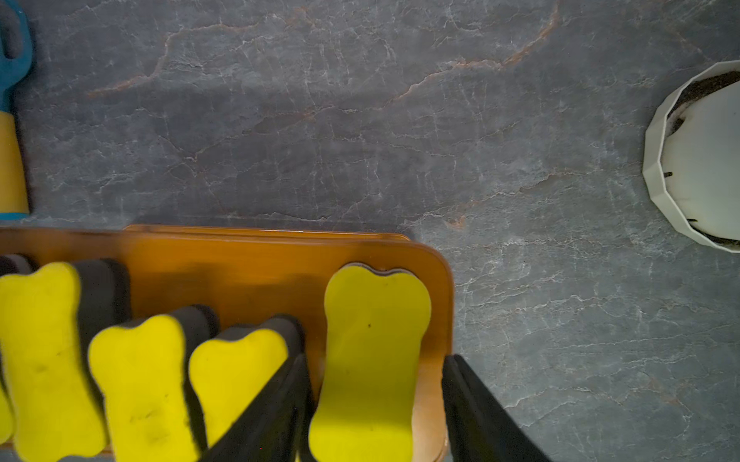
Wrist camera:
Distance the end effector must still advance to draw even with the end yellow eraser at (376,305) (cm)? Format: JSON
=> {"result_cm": 1.2}
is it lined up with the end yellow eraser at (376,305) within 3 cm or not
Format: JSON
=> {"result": true}
